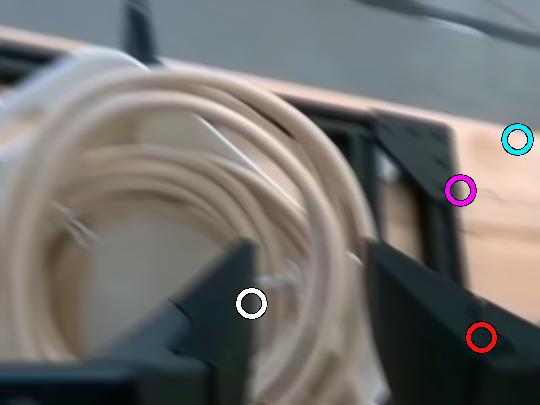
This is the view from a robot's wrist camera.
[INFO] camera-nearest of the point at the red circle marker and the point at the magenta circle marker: The point at the red circle marker.
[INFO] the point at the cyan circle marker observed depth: 367 millimeters.
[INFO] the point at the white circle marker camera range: 86 millimeters.
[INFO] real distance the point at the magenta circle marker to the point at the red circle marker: 289 millimeters.
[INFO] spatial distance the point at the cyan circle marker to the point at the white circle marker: 351 millimeters.
